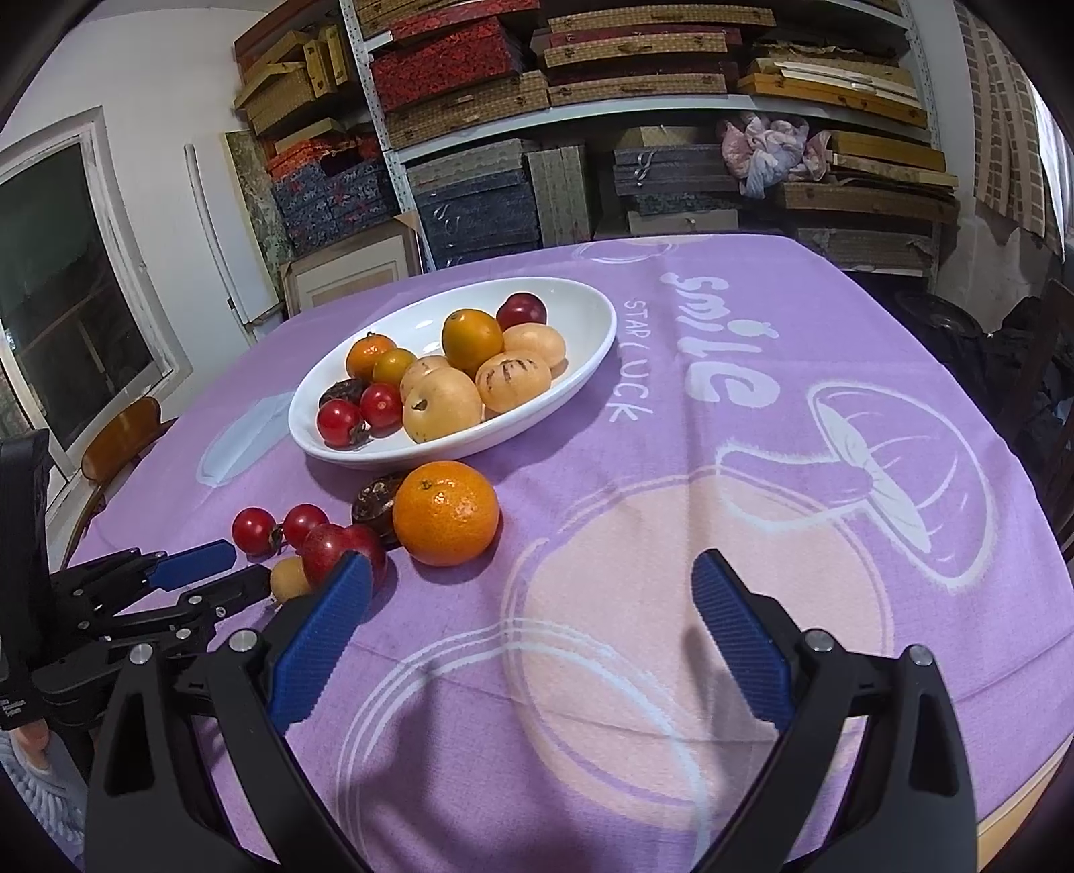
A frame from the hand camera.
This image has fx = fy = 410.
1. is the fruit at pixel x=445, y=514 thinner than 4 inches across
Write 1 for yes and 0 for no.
1
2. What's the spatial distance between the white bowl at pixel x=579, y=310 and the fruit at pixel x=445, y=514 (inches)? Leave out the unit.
8.4
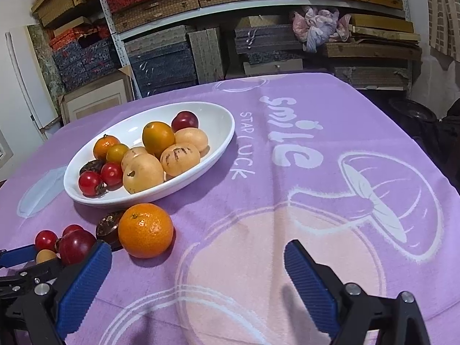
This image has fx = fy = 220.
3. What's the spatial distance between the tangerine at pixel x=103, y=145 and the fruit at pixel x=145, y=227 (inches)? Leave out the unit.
7.8
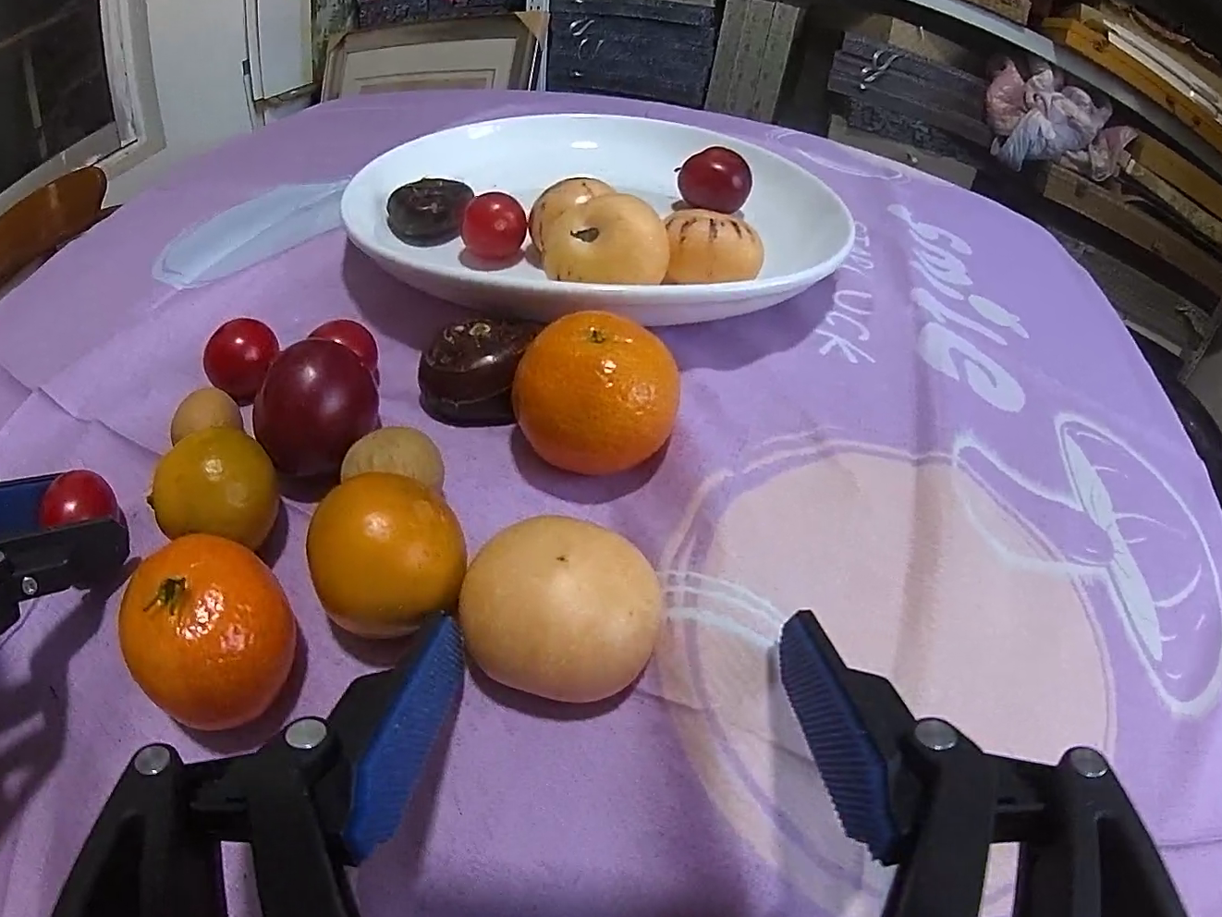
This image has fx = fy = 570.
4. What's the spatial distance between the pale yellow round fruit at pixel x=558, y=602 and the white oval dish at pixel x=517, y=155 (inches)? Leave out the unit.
12.4
